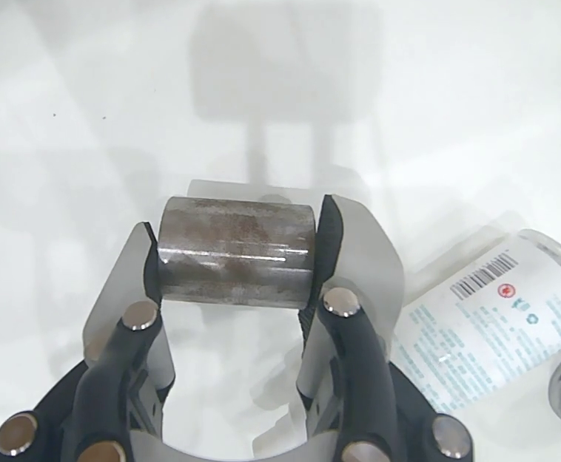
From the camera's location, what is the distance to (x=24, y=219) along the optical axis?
152 mm

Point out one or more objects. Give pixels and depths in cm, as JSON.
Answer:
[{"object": "short rusty metal cylinder", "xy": [237, 260], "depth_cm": 11.0}, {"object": "white labelled bottle", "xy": [497, 322], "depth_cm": 11.8}]

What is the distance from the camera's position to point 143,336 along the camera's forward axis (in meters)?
0.080

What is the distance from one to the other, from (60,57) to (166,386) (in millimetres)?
132

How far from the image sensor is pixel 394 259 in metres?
0.101

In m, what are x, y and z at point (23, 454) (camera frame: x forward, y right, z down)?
(0.062, -0.047, 0.042)

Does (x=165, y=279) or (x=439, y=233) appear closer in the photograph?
(x=165, y=279)

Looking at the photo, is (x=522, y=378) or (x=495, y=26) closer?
(x=495, y=26)

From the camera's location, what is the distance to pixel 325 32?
128mm

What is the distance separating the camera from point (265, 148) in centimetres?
14.0

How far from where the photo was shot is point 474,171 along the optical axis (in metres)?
0.140

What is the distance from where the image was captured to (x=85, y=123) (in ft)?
0.456

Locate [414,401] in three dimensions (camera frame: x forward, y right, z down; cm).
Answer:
(7.9, 2.8, 3.6)

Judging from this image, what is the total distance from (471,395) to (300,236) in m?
0.077

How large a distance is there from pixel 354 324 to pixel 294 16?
4.29 inches

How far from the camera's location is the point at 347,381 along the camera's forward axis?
0.073 meters

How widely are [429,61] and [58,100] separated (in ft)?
0.483

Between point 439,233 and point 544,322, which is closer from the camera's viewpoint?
point 544,322
